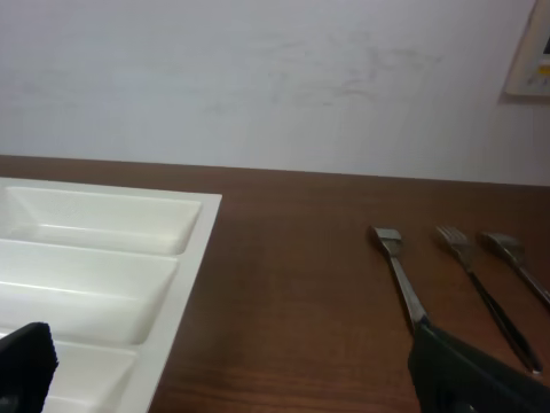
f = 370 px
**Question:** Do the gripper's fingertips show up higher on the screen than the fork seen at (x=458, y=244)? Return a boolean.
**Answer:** False

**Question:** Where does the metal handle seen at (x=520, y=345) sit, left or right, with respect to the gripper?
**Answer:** right

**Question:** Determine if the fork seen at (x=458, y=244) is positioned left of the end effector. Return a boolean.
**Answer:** False

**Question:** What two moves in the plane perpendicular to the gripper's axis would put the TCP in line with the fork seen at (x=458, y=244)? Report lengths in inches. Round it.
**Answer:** right: 10; down: 6

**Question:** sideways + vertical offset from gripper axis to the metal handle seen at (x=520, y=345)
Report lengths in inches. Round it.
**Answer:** right: 10; down: 6

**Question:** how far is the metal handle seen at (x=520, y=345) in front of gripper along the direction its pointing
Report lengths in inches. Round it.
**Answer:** 6

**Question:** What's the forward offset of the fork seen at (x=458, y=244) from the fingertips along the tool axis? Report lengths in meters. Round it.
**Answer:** 0.30

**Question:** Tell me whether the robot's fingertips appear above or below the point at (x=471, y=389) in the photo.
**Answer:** Above

